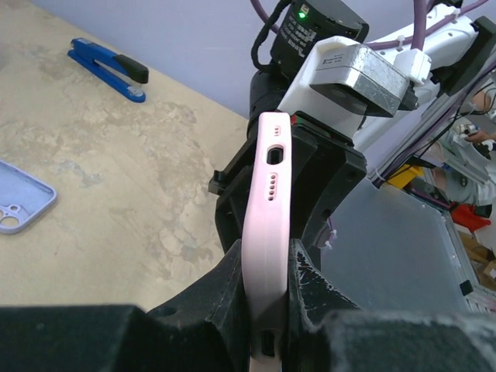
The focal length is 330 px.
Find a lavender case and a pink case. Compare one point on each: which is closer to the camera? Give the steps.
Lavender case: at (4, 198), depth ≈ 37.5 cm
Pink case: at (266, 226), depth ≈ 8.7 cm
Depths: 8.7 < 37.5
Closer: pink case
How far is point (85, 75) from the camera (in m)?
0.584
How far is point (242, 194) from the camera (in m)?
0.235
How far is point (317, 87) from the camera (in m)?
0.201
